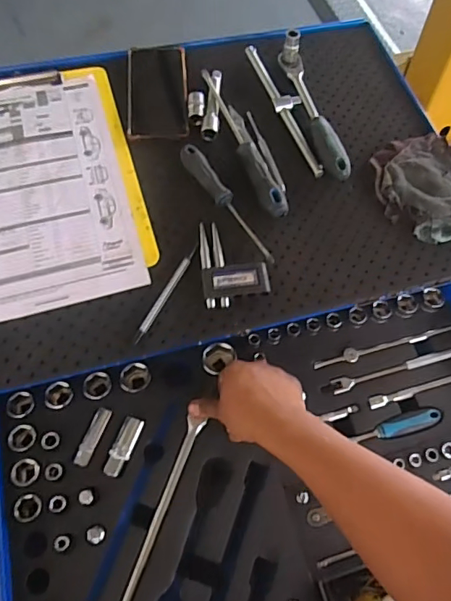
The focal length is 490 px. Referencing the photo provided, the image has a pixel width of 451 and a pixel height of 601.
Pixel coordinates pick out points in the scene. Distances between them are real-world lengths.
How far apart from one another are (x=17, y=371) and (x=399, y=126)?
1.895 feet

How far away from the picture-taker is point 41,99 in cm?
68.2

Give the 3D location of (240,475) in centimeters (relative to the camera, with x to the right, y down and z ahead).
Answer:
(1.8, 19.4, 54.1)

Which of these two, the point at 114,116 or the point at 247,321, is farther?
the point at 114,116

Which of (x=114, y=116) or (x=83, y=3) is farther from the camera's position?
(x=83, y=3)

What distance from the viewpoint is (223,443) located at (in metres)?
0.555

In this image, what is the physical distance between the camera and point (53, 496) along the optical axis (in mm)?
522

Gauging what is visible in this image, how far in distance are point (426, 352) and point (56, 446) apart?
0.457 meters

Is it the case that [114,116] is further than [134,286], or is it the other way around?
[114,116]

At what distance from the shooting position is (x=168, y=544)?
513 mm

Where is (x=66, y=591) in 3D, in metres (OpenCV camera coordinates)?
(-0.156, 0.288, 0.491)

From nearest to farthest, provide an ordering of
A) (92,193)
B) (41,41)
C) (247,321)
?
1. (247,321)
2. (92,193)
3. (41,41)

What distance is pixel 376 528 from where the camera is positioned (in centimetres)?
36.7

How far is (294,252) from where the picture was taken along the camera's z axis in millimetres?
581

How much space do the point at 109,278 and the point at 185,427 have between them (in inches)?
7.53

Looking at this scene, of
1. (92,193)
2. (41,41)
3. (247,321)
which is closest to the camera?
(247,321)

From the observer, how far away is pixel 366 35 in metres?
0.765

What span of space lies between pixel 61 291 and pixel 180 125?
27.2 cm

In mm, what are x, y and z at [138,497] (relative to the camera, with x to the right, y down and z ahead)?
(-93, 213, 535)

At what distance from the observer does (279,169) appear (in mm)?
631

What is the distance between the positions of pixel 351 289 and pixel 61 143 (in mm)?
413

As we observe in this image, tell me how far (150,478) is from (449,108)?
1853mm

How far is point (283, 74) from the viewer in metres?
0.699
